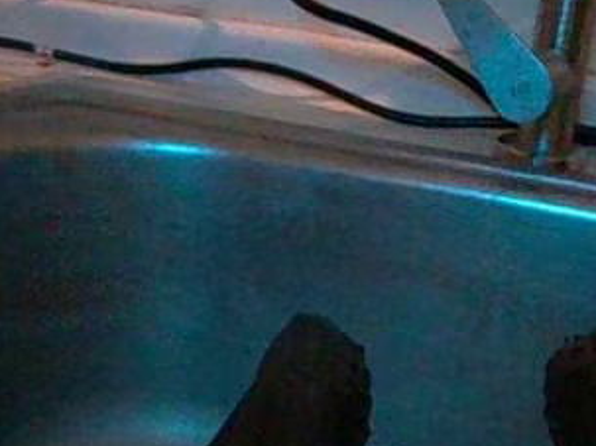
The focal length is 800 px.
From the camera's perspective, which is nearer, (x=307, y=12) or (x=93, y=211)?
(x=93, y=211)

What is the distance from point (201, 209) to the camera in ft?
1.244

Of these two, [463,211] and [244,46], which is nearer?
[463,211]

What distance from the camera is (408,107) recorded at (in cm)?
42.0

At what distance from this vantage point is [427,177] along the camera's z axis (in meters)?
0.345

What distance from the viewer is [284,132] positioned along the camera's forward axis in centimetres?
38.6

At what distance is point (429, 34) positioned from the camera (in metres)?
0.420

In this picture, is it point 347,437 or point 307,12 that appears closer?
point 347,437

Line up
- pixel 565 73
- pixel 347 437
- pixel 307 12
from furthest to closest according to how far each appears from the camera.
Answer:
1. pixel 307 12
2. pixel 565 73
3. pixel 347 437

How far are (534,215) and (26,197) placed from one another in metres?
0.221

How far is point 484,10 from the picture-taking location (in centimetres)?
32.3

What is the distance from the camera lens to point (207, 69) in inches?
18.49

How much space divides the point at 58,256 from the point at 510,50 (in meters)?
0.220

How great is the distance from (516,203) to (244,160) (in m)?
0.125

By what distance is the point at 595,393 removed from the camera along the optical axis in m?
0.084

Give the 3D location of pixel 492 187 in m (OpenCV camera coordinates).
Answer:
(0.083, -0.015, 0.332)

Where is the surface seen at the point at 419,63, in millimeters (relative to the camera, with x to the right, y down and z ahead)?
(65, -83, 420)

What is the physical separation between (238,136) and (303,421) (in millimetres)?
312

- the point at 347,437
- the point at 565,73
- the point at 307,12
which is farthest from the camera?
the point at 307,12

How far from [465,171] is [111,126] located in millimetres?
169

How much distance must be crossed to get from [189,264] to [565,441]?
305 mm

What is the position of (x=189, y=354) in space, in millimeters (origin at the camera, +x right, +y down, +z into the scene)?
(-53, 66, 398)

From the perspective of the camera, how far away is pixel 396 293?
1.169 feet
